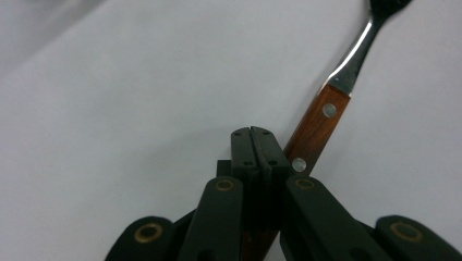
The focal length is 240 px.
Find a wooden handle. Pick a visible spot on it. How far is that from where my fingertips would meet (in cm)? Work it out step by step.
Where the fingertips would meet: at (251, 146), depth ≈ 11.4 cm
Wooden handle: at (305, 146), depth ≈ 9.5 cm
Ahead = object depth − fingertip depth = 9.5 − 11.4 = -1.9 cm
Right of the fingertips ≈ 2.0 cm
Down from the fingertips ≈ -0.1 cm
Total distance = √(ahead² + right² + down²) = √((-1.9)² + 2.0² + (-0.1)²) = 2.8 cm
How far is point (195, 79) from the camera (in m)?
0.114
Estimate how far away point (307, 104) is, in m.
0.112
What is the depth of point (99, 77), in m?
0.115
